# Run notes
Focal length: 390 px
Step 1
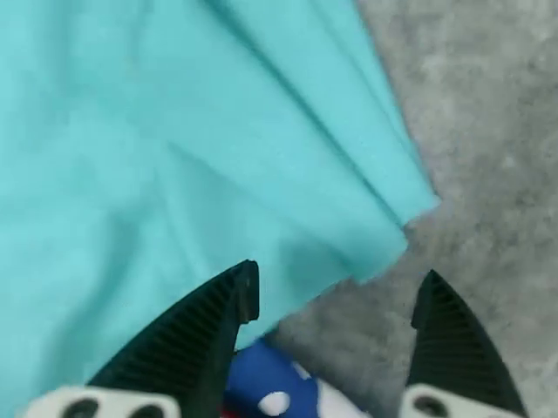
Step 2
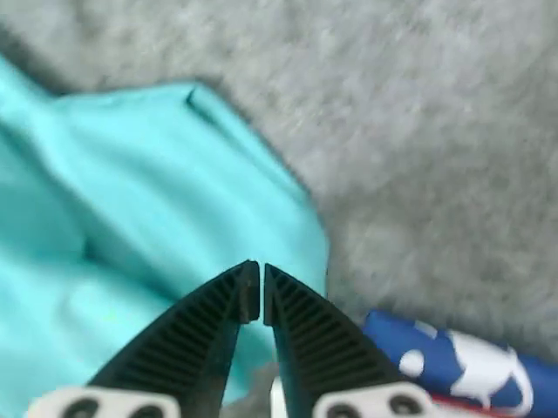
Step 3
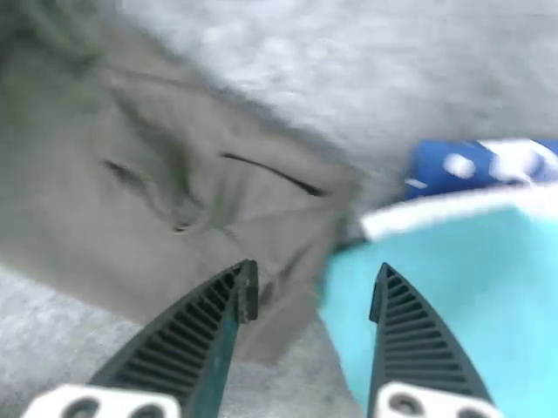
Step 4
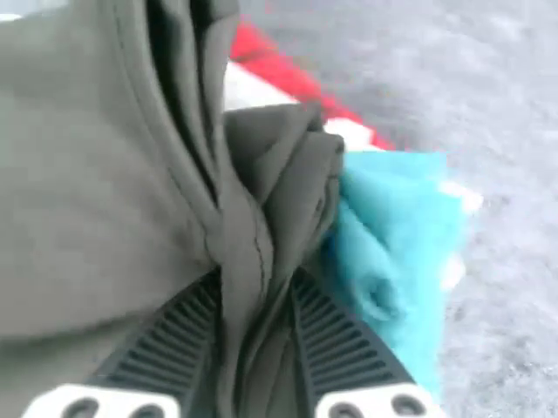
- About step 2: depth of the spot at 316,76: 0.130 m
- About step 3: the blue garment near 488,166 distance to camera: 0.206 m
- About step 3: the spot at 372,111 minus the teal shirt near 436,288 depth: 0.035 m
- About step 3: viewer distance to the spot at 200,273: 0.230 m
